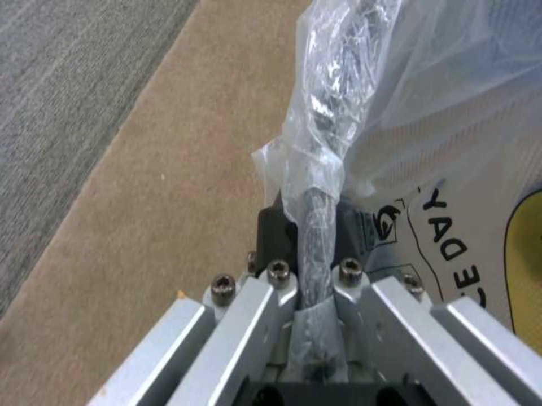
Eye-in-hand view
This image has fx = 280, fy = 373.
Quick sanity check: the point at x=81, y=269 more than 58 centimeters out from the camera? Write 1 for yes and 0 for no.
0

Depth to the point at x=472, y=135, please. Measure in centimetres.
Somewhere near 20.0 centimeters.

How far is the point at x=219, y=172 from the point at x=472, y=135? Measure in centimetres.
35.1 centimeters

Need the closer of the point at x=528, y=45 and the point at x=144, y=104 to the camera.
The point at x=528, y=45 is the nearer one.

Depth reading at the point at x=219, y=172? Measure in centimetres.
Depth: 46.2 centimeters.

